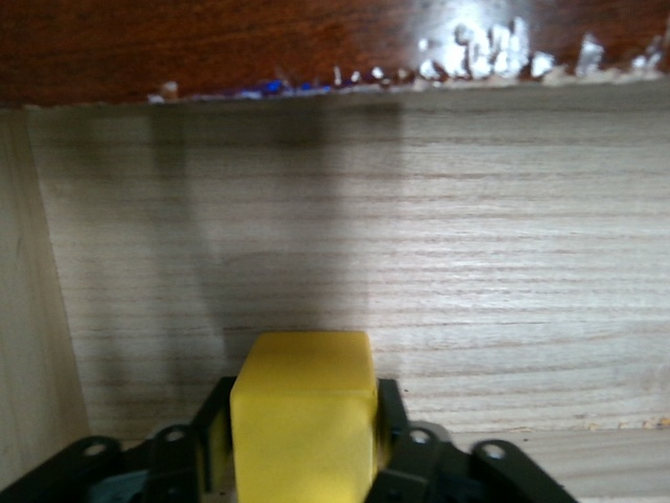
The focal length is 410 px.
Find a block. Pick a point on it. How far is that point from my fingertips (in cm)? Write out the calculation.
Where the fingertips would meet: at (310, 400), depth ≈ 16.4 cm
Block: at (303, 418), depth ≈ 13.1 cm
Ahead = object depth - fingertip depth = 13.1 - 16.4 = -3.3 cm
Right of the fingertips ≈ 0.0 cm
Down from the fingertips ≈ -0.6 cm
Distance = √(ahead² + right² + down²) = √((-3.3)² + 0.0² + (-0.6)²) = 3.4 cm
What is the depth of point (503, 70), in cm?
7.3
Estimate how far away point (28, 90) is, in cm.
7.5
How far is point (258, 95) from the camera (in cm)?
7.5
